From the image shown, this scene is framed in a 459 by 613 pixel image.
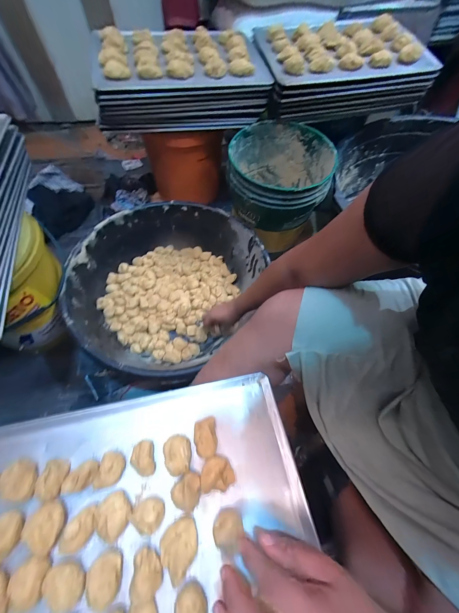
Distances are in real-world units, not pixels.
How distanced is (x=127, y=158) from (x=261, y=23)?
753 mm

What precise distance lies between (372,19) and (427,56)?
0.636ft

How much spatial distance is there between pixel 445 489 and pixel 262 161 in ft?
2.840

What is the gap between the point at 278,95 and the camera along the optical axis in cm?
60.6

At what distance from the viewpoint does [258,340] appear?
0.407 meters

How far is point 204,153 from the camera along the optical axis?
0.760 meters

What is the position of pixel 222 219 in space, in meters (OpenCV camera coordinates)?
(-0.022, -0.280, 0.764)

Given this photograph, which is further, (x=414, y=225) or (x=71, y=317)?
(x=71, y=317)

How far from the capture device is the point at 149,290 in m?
0.729

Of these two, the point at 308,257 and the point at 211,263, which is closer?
the point at 308,257

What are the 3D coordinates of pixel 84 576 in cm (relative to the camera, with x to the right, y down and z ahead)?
(-15.1, 28.0, 24.7)

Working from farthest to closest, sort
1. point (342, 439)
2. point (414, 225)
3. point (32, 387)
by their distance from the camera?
point (32, 387), point (342, 439), point (414, 225)

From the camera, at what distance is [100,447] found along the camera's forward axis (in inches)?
12.27

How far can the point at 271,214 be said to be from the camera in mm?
647

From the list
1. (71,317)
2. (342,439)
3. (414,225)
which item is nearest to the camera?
(414,225)

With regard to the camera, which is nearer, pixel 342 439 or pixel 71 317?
pixel 342 439

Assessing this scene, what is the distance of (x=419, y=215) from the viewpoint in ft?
0.810

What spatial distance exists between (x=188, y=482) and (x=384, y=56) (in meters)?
1.031

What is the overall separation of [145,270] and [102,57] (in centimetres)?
53.6

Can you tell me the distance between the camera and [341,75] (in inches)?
24.05

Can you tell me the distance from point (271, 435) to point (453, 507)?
23.6 centimetres

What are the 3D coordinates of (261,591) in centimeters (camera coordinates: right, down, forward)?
(2.5, 21.6, 18.1)

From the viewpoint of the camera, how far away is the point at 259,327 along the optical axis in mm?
400
